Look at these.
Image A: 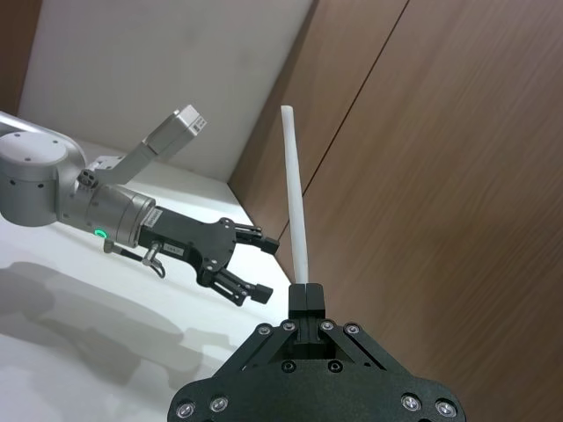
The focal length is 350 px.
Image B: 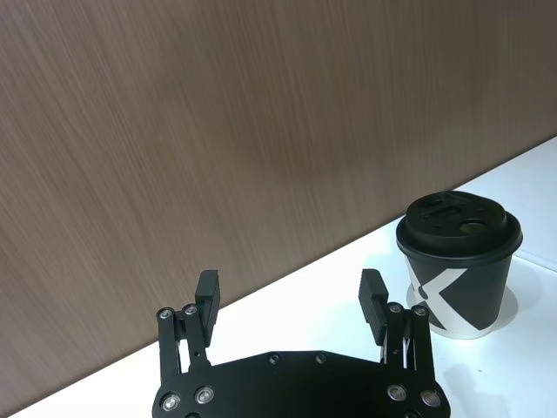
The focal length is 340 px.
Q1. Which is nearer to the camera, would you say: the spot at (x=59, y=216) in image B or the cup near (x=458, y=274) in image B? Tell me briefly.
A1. I'd say the cup near (x=458, y=274) in image B.

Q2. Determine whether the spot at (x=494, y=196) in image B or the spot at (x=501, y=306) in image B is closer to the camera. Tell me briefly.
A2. The spot at (x=501, y=306) in image B is nearer the lens.

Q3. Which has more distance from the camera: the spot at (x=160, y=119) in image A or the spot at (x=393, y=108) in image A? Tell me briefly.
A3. The spot at (x=160, y=119) in image A is more distant.

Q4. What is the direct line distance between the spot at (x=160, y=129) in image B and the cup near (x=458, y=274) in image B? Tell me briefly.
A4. That's roughly 28.4 cm.

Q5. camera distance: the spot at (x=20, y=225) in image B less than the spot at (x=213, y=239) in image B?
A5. Yes.

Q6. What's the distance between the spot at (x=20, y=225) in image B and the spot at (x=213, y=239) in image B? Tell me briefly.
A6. Estimated: 17.8 cm.

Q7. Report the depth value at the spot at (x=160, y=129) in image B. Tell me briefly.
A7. It's about 32.6 cm away.

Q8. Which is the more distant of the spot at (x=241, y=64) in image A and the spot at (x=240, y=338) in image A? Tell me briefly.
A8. The spot at (x=241, y=64) in image A is deeper.

